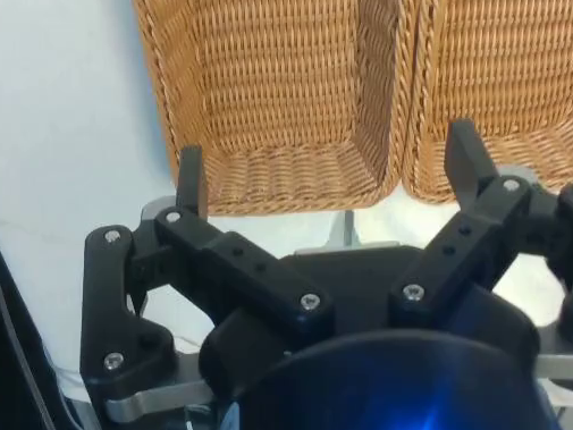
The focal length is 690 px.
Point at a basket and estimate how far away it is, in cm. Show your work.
Location: (279, 58)
Opposite edges: (154, 86), (411, 86)
Span in the image = 411 - 154 = 257 px
Real span ≈ 19.7 cm
Depth = focal length × real span / span in the image = 690 × 19.7 / 257 = 52.9 cm
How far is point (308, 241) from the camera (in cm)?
73.2
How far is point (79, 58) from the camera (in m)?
0.59
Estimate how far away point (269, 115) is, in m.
0.62
